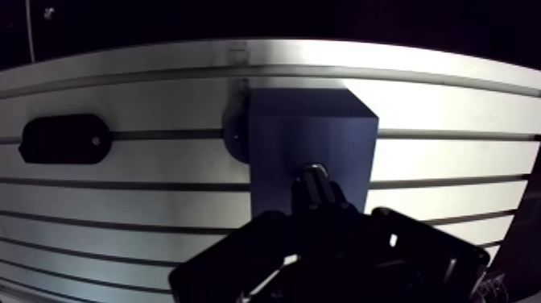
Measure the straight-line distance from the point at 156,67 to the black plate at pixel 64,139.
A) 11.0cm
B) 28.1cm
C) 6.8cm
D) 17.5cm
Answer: A
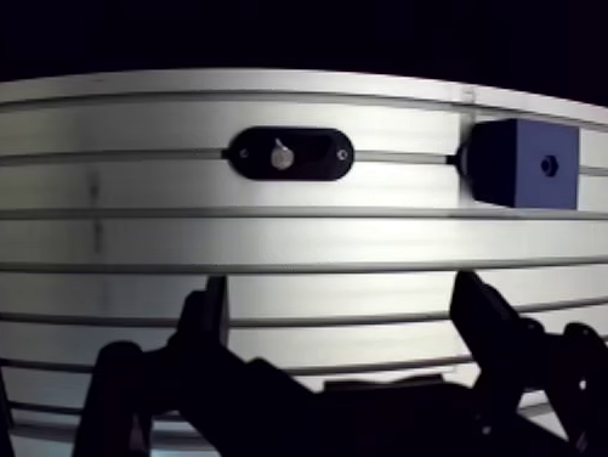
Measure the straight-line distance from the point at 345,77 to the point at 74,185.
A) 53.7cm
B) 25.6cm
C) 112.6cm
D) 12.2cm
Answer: B
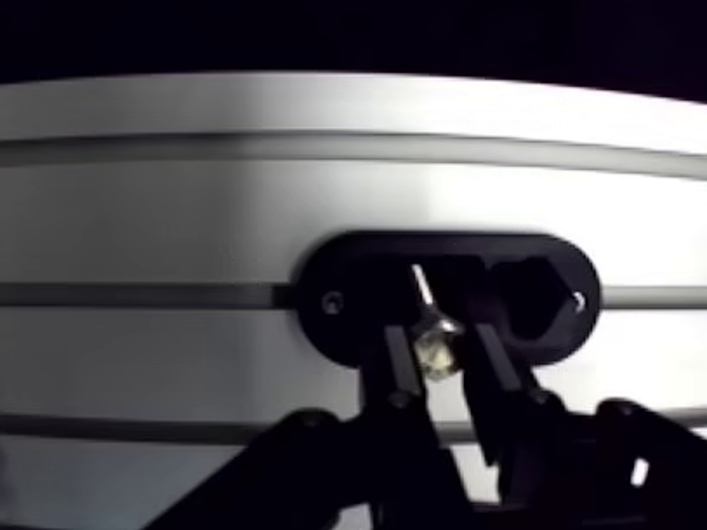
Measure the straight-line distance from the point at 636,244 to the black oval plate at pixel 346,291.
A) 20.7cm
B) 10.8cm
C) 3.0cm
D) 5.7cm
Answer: B
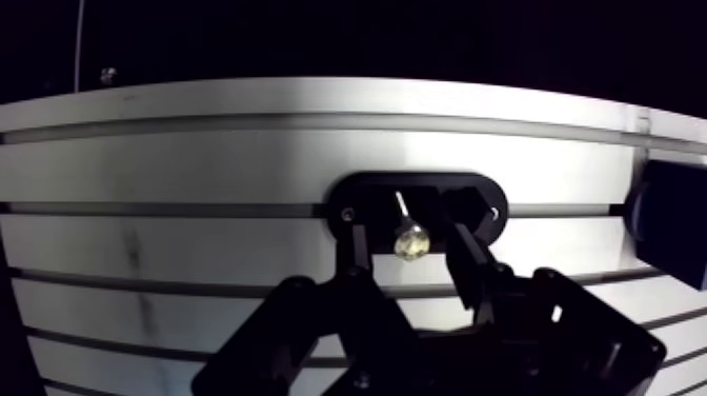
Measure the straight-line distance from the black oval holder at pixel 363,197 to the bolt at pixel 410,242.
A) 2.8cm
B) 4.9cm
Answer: B
